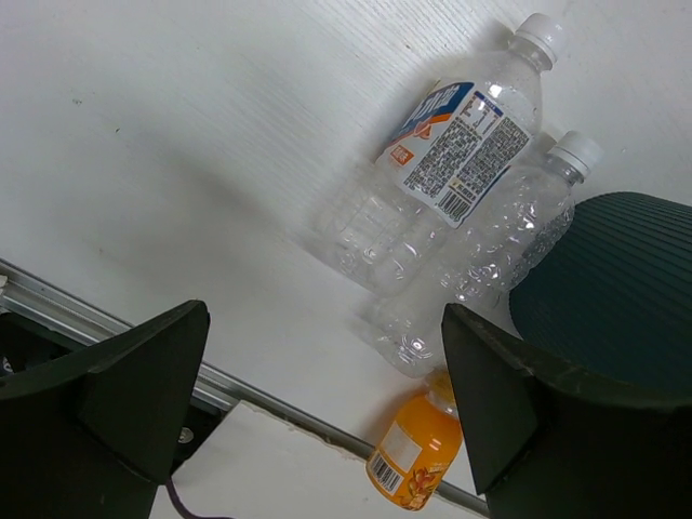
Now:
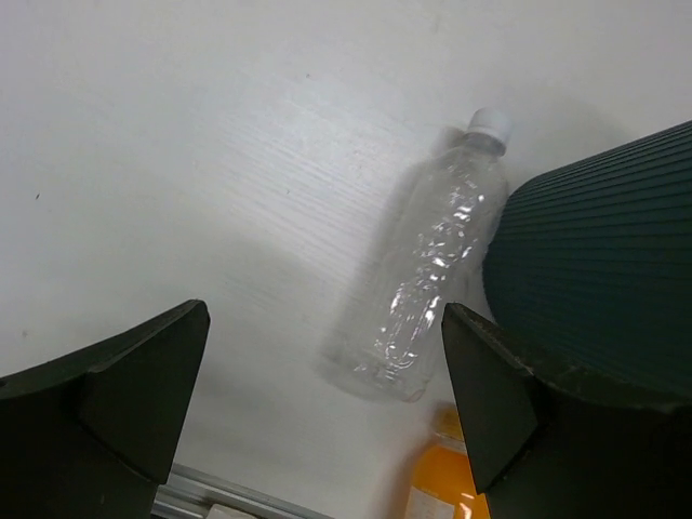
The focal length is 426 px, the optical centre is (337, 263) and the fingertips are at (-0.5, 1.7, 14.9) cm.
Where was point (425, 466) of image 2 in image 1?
[409, 411]
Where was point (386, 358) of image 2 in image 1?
[403, 340]
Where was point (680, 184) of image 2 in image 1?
out of view
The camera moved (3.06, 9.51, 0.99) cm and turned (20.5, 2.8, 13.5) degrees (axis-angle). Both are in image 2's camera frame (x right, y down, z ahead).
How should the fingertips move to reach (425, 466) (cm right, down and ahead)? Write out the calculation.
Match in image 1: (409, 411)
Lens distortion: small
With the camera's turn undone = (409, 411) rotated by (-20.5, -2.8, -13.5) degrees = (460, 586)
Disparity in y = 586 - 466 = 120 px
Pixels from centre = 586 - 263 = 323 px
Depth = (focal length * move down - pixels from centre * move ahead) / disparity = (426 * 9.51 - 323 * 0.99) / 120 = (4051.26 - 319.77) / 120 = 3731.49 / 120 = 31.1 cm
Right of the camera ~ 6.5 cm
Down from the camera ~ 15.0 cm
Offset = (right, down, depth) - fingertips = (6.5, 15.0, 31.1) - (-0.5, 1.7, 14.9) = (7.0, 13.3, 16.2) cm
Between the fingers? no
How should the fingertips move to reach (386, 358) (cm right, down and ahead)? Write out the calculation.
Match in image 1: (403, 340)
Lens distortion: small
With the camera's turn undone = (403, 340) rotated by (-20.5, -2.8, -13.5) degrees = (427, 495)
Disparity in y = 495 - 358 = 137 px
Pixels from centre = 495 - 263 = 232 px
Depth = (focal length * move down - pixels from centre * move ahead) / disparity = (426 * 9.51 - 232 * 0.99) / 137 = (4051.26 - 229.68) / 137 = 3821.58 / 137 = 27.9 cm
Right of the camera = (x - centre x) * depth / focal length = (386 - 337) * 27.9 / 426 = 3.2 cm
Down from the camera = (y - centre y) * depth / focal length = (358 - 263) * 27.9 / 426 = 6.2 cm
Offset = (right, down, depth) - fingertips = (3.2, 6.2, 27.9) - (-0.5, 1.7, 14.9) = (3.7, 4.5, 13.0) cm
Between the fingers? no
